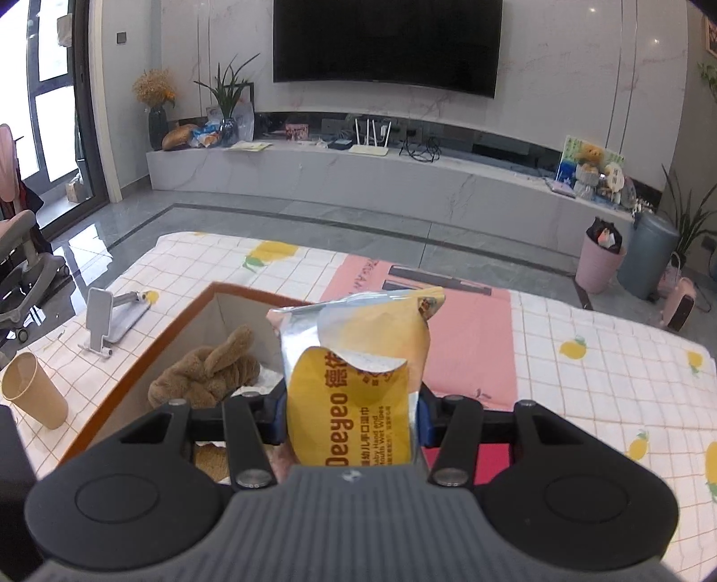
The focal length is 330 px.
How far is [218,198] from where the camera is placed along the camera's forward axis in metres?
1.889

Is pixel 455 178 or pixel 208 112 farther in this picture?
pixel 208 112

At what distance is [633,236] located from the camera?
3.977ft

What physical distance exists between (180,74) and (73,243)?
4.501ft

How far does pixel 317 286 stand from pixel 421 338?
16.26 inches

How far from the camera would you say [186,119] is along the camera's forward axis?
1959mm

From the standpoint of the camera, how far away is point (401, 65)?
53.31 inches

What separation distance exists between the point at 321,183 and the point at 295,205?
193 mm

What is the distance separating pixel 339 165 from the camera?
1.630 meters

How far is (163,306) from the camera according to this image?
0.466 m

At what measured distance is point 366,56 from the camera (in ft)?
4.490

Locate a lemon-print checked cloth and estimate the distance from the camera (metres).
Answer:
(605, 358), 0.406 metres

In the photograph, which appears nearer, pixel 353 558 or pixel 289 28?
pixel 353 558

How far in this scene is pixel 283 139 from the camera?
1856mm

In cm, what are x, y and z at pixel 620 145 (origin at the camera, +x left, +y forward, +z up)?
(-146.1, 124.2, 84.9)

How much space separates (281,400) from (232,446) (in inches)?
1.39

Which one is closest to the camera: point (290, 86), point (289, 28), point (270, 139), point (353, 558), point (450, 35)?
point (353, 558)

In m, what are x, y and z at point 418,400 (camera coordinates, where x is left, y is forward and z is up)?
(-0.021, 0.103, -0.032)
